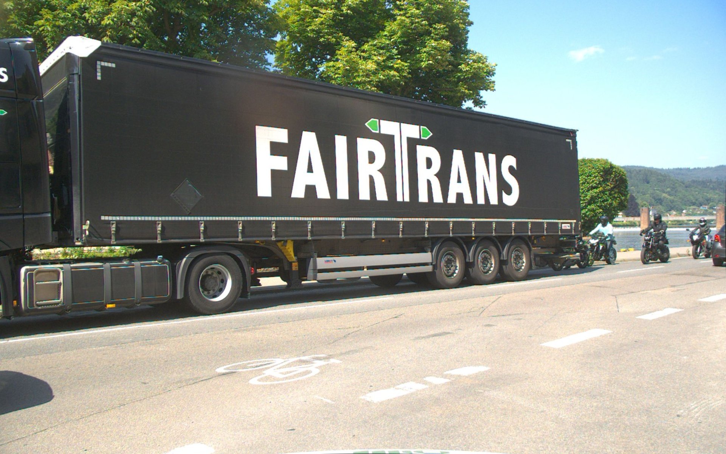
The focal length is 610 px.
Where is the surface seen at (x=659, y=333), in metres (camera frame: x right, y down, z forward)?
(3.90, 1.41, 8.19)

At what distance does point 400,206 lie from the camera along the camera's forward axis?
13.0 metres

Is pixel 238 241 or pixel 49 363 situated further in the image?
pixel 238 241

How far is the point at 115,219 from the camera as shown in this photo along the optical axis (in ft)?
29.8

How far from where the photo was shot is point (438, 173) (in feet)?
45.3

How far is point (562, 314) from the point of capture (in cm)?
968

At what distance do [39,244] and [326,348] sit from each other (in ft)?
14.4

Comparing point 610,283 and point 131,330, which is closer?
point 131,330

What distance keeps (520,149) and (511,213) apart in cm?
166

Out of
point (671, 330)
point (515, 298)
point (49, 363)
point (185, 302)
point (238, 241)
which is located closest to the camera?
point (49, 363)

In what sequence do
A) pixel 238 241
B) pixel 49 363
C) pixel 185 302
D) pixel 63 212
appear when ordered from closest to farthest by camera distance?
1. pixel 49 363
2. pixel 63 212
3. pixel 185 302
4. pixel 238 241

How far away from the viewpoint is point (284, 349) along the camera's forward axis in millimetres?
7275

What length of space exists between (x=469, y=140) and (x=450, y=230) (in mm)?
2214

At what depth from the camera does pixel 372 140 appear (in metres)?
12.5

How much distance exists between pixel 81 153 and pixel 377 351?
5198 mm

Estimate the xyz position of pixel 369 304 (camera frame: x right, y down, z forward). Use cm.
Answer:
(0, 137, 1087)

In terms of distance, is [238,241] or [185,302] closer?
[185,302]

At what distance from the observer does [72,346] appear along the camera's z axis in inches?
294

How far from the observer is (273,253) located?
12.5m

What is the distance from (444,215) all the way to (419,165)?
4.05ft

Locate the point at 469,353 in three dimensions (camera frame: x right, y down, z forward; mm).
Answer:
(1160, 1435, 7049)

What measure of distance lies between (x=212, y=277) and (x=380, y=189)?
3.99 meters

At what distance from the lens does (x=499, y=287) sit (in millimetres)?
13861
